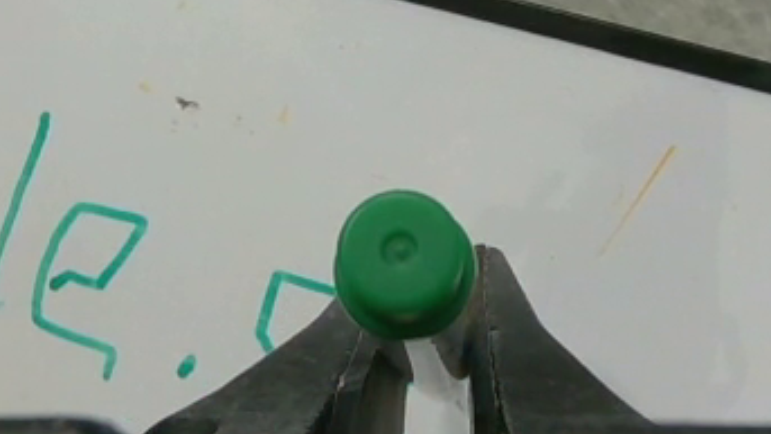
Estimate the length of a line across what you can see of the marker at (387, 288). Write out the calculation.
Physical size ≈ 1.5 cm
Edge pixels: (335, 281), (469, 300)
Apparent size = √((469 − 335)² + (300 − 281)²) = 135 px
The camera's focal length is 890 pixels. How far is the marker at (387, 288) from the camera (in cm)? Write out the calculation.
Distance = focal length × physical size ÷ apparent size = 890 × 1.5 ÷ 135 = 9.9 cm
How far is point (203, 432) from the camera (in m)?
0.074
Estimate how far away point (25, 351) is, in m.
0.201
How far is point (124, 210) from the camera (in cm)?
19.6
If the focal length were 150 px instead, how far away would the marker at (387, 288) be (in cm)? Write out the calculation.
Distance = focal length × physical size ÷ apparent size = 150 × 1.5 ÷ 135 = 1.7 cm
